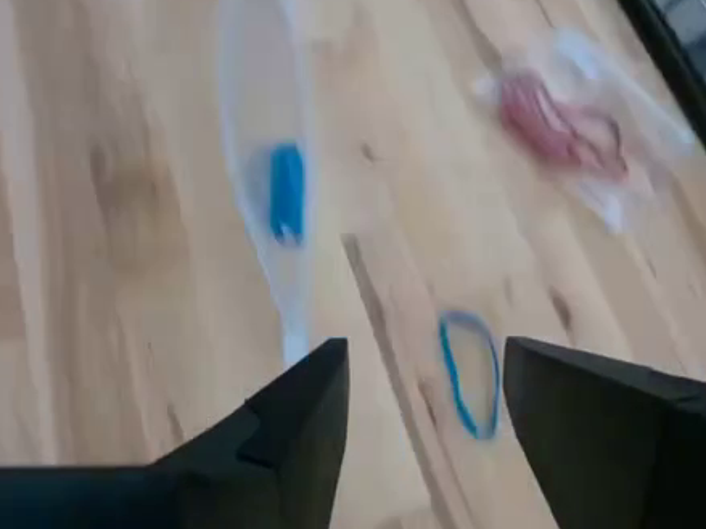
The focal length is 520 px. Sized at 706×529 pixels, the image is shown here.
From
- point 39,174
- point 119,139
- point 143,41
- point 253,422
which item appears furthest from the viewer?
point 143,41

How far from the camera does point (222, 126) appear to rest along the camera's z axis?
0.343 metres

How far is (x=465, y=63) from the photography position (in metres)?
0.421

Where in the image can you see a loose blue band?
[467, 370]

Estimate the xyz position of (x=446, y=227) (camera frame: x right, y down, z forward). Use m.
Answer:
(0.064, -0.025, 0.355)

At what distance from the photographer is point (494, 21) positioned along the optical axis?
449 mm

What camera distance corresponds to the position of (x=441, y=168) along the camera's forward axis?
37.4 centimetres

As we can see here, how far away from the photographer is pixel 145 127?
329 millimetres

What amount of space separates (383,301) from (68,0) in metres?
0.288

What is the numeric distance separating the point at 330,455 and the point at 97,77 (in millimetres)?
331

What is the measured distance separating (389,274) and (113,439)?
7.00 inches

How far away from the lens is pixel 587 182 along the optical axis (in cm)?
40.1

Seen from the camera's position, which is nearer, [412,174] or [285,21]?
[412,174]

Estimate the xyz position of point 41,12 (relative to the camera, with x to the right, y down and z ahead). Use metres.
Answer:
(-0.201, -0.163, 0.344)

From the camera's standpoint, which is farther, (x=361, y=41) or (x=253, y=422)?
(x=361, y=41)

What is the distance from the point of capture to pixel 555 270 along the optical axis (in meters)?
0.364

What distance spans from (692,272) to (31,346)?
44.9cm

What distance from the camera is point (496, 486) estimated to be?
295mm
